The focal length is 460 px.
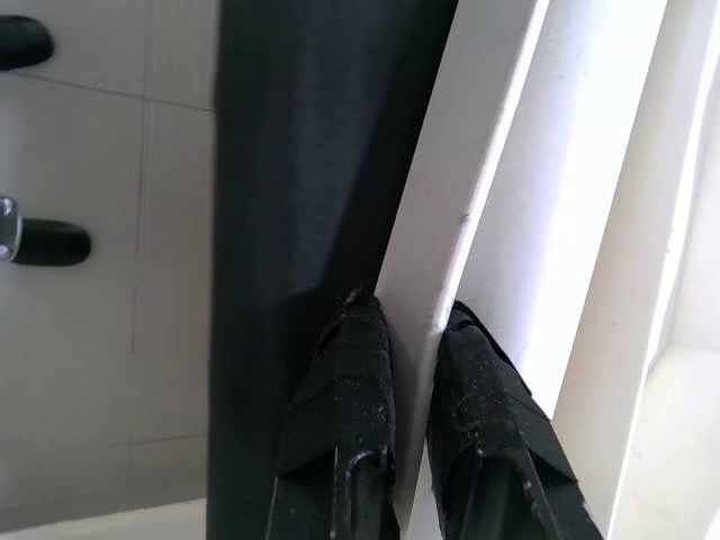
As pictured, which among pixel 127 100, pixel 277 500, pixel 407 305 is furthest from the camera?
pixel 127 100

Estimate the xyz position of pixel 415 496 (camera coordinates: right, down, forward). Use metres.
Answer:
(0.010, 0.041, 0.080)

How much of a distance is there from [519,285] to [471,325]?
2.7cm

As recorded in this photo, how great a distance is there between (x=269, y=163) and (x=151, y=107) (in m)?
0.600

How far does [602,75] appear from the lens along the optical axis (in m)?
0.104

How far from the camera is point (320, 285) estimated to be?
10.0 cm

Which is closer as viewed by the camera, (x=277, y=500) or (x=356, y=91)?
(x=277, y=500)

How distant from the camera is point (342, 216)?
0.335 ft

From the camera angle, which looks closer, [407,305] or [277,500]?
[277,500]

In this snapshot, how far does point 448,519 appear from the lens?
6.4 cm

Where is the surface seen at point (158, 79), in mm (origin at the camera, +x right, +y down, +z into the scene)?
(-271, -254, 603)

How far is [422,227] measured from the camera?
0.092 metres

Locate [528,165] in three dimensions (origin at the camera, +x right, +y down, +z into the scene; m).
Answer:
(0.038, -0.023, 0.101)

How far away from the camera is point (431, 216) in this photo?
0.090 meters

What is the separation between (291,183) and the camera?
9.7 cm

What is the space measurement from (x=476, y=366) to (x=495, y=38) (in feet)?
0.208

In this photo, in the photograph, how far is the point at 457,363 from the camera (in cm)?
7.2

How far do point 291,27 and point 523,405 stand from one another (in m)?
0.087

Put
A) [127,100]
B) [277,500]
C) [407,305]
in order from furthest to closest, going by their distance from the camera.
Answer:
[127,100]
[407,305]
[277,500]

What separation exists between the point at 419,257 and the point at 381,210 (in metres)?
0.022

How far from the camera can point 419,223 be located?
94 mm

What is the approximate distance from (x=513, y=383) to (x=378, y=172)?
58 mm

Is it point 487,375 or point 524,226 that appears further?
point 524,226
